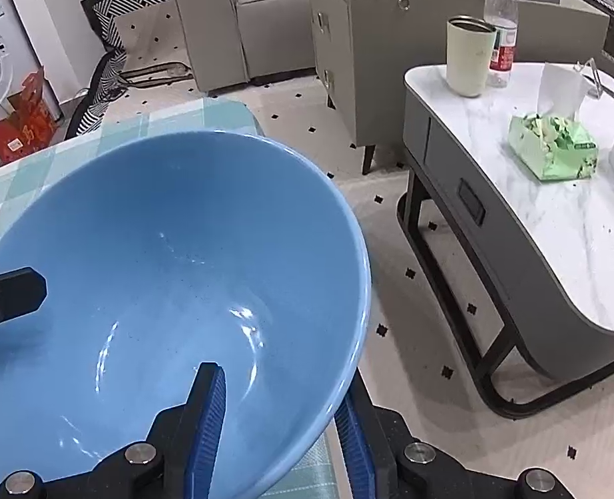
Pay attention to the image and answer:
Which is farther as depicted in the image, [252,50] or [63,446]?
[252,50]

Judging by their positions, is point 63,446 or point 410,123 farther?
point 410,123

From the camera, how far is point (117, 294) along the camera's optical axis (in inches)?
7.50

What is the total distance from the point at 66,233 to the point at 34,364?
6.5 centimetres

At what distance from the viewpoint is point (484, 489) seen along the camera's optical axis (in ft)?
0.22

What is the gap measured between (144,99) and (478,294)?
1.42 metres

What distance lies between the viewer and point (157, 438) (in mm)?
79

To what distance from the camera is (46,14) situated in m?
1.16

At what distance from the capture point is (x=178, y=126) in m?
0.49

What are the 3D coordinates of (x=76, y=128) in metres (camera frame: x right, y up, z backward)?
(-0.923, 0.510, -1.416)

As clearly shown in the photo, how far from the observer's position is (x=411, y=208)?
85.1 cm

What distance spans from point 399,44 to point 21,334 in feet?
2.68

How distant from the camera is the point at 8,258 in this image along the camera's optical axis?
0.15 meters

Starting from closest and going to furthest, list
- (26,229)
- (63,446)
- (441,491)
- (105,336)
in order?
(441,491) < (63,446) < (26,229) < (105,336)

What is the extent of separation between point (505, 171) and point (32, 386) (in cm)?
57.0

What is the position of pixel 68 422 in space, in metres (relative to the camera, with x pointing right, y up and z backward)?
(-0.103, -0.074, -0.143)

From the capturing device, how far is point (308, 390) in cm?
14.0

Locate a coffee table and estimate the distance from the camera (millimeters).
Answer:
(591,241), 428 millimeters
